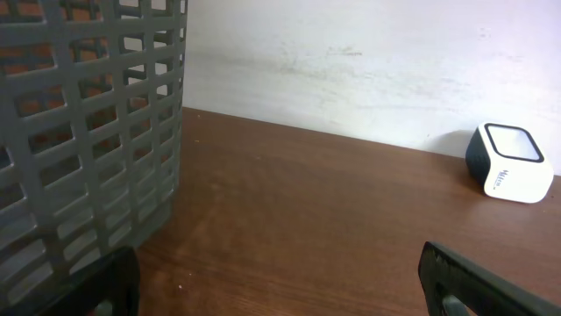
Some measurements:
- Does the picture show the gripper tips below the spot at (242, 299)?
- no
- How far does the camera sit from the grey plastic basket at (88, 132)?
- 18.5 cm
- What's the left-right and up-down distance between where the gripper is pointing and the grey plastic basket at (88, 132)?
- left 12.6 cm, up 0.6 cm
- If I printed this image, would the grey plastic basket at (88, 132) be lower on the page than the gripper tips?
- no
